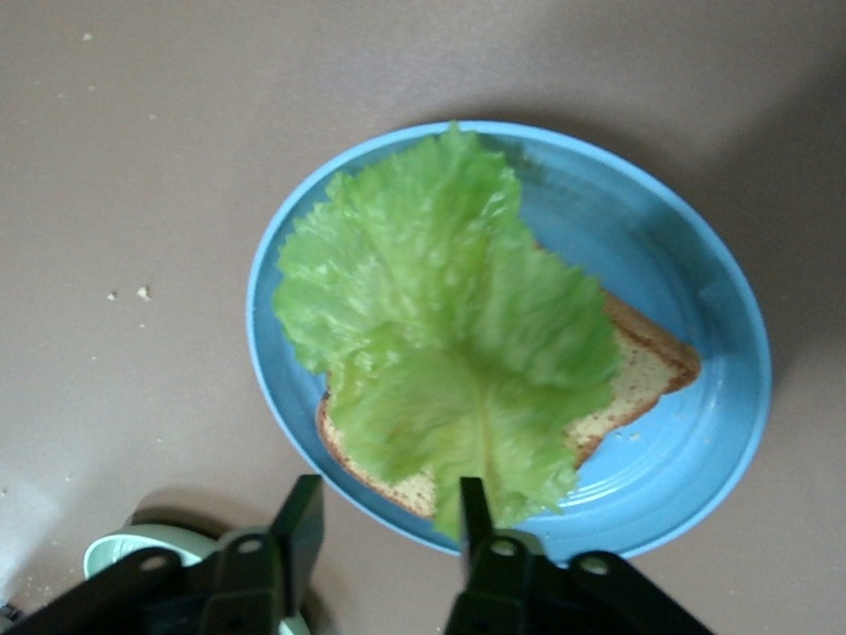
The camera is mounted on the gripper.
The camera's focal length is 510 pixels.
- Does the blue plate at (658, 475) sit right of your fingertips? Write 1 for yes and 0 for no.
- 1
- to line up with the bread slice, should the gripper go left or right?
- Right
- Using the wrist camera's axes, express the position of the lettuce at (465, 344) relative to the blue plate at (658, 475) as left/right, up/down and forward/back distances.
- 7.9 centimetres to the left, 5.3 centimetres up, 3.1 centimetres back
- Given the blue plate at (658, 475), is the bread slice down or up from it in the picture?
- Up
